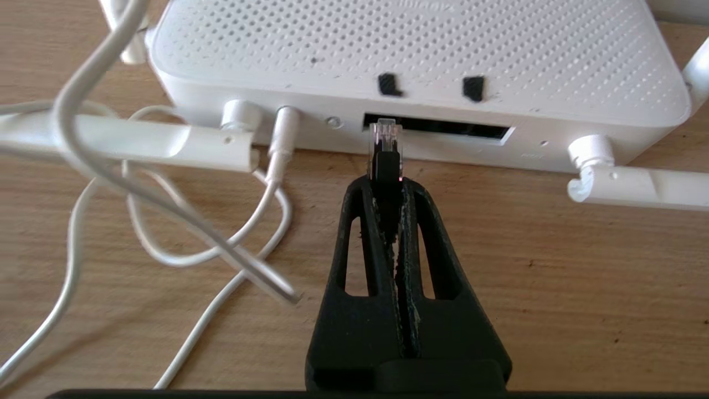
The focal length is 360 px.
I wonder if point (x=335, y=183) is further away from the camera than point (x=193, y=379). Yes or no? -> Yes.
What's the distance from my viewpoint to point (x=582, y=169) (m)? Digits only. -> 0.133
how far between point (x=335, y=183) and point (x=582, y=169)
I need it in m. Digits only. -> 0.094
Report the point-to-point distance between point (x=539, y=144) and point (x=219, y=18). I need it in m. Digits only. -> 0.131
Distance, point (x=40, y=215) to point (x=527, y=330) (m)? Digits only. -> 0.182
Estimate the camera's range to point (x=40, y=215). I need it in m. Digits only. -> 0.132
So how far away from us is point (x=539, y=144) in this picture (m)? Digits only. -> 0.140
What's the depth to point (x=527, y=330) (m)? Digits only. -> 0.125
